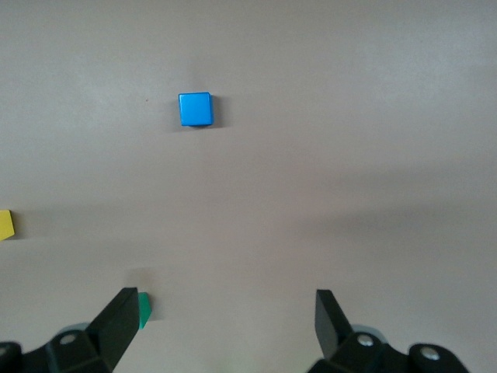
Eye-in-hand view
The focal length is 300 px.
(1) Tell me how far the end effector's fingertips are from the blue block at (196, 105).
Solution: 369mm from the fingertips.
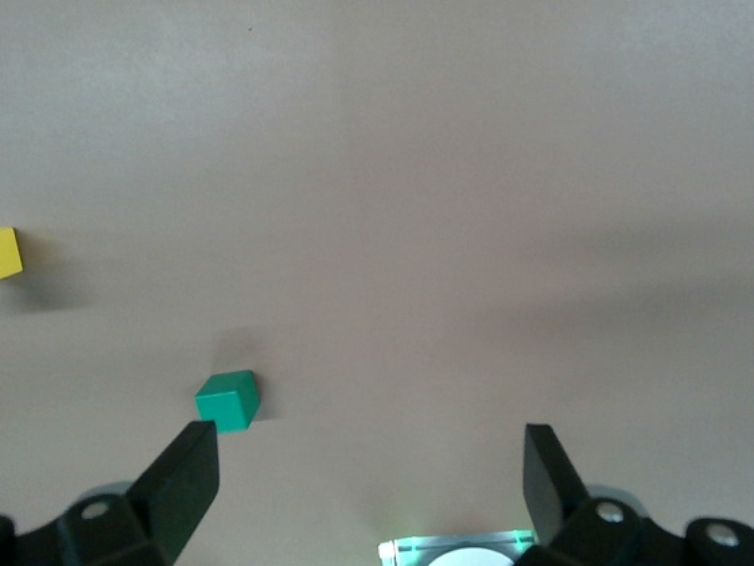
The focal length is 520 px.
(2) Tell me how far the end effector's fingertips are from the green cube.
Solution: 447mm from the fingertips.
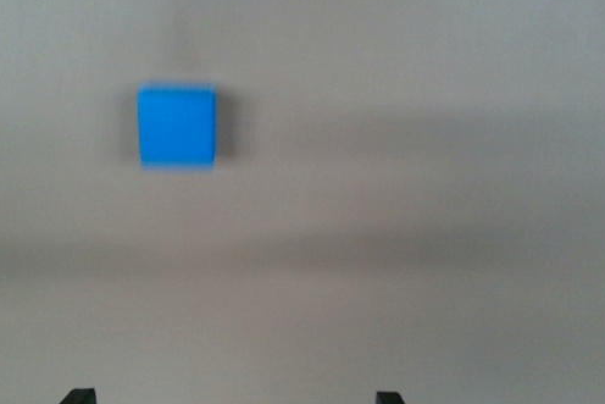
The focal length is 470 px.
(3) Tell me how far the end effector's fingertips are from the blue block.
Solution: 200mm from the fingertips.
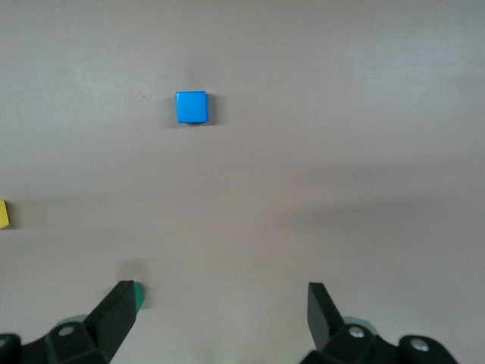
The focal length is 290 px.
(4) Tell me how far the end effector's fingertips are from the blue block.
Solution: 371mm from the fingertips.
